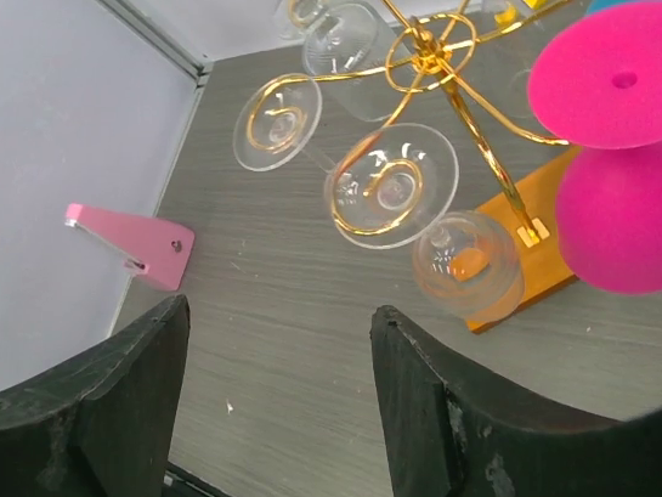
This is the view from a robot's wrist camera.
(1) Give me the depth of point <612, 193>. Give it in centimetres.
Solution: 29.0 cm
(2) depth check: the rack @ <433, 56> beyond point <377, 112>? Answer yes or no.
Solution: no
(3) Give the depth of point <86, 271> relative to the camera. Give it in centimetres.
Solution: 93.7 cm
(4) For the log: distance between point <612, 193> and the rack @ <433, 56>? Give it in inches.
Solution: 4.9 in
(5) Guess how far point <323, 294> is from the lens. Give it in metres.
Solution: 0.692 m
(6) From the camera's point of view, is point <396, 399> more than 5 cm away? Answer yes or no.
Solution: yes
